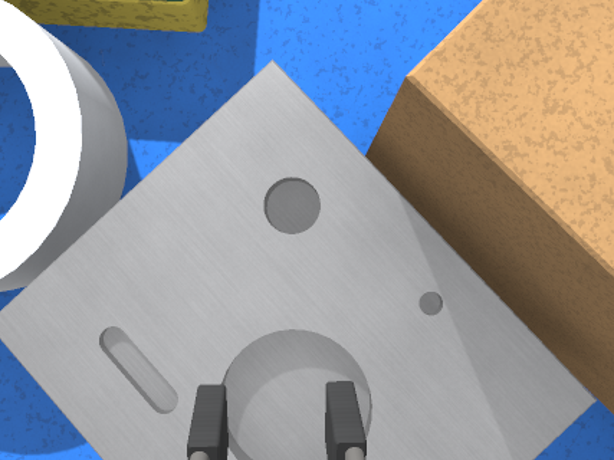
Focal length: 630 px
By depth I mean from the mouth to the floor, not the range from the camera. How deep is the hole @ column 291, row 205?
About 1.2 centimeters.
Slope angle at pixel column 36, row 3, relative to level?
About 89 degrees.
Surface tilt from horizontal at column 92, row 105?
About 90 degrees.
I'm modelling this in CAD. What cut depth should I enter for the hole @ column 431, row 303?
About 0.5 centimeters.
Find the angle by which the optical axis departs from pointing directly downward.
About 2 degrees.
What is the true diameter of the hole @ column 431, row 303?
About 0.7 centimeters.
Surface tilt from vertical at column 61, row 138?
About 90 degrees.
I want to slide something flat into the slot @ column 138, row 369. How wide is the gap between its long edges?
About 0.8 centimeters.
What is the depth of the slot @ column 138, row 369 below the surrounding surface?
About 0.4 centimeters.
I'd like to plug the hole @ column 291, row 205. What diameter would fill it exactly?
About 1.7 centimeters.
